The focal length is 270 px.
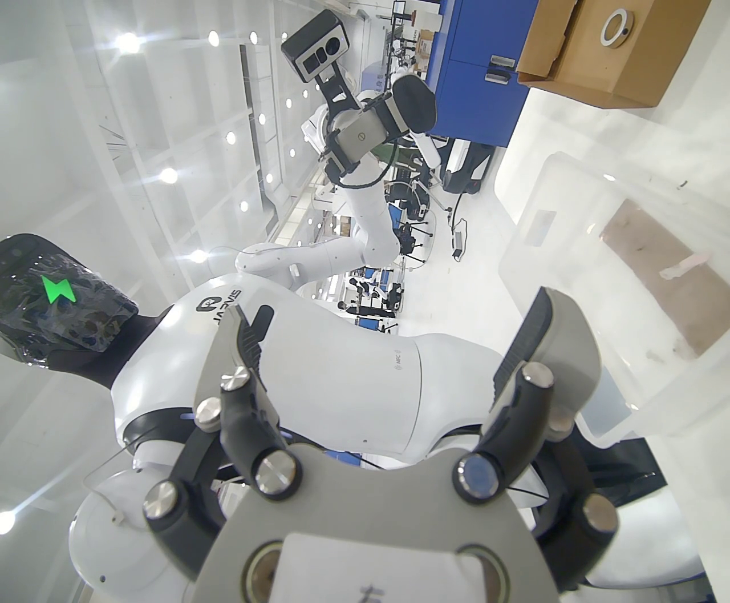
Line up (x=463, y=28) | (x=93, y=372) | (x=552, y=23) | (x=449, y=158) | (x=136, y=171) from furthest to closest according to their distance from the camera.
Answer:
1. (x=136, y=171)
2. (x=449, y=158)
3. (x=463, y=28)
4. (x=552, y=23)
5. (x=93, y=372)

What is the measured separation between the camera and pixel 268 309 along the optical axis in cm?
43.1

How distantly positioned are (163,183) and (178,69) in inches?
56.32

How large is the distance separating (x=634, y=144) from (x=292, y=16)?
7007 millimetres

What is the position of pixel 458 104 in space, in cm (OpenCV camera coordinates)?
(35.6, -80.7, 117.1)

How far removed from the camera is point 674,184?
0.28 metres

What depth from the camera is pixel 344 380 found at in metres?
0.43

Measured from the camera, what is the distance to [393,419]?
42.7 cm

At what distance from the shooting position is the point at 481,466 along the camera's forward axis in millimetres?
58

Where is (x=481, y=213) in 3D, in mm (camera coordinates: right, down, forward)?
(886, -631, 2292)

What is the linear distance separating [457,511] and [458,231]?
288.4 centimetres

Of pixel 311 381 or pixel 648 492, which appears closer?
pixel 311 381

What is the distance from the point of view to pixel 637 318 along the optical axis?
1.019 ft

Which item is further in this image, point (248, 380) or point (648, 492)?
point (648, 492)

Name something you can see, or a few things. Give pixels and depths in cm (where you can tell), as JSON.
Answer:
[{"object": "pale label", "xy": [539, 220], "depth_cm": 42.1}, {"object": "white ring", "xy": [618, 24]}]

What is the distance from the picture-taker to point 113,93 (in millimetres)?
2500

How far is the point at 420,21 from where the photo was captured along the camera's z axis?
131.9 centimetres

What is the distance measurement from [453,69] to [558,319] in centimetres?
142.4
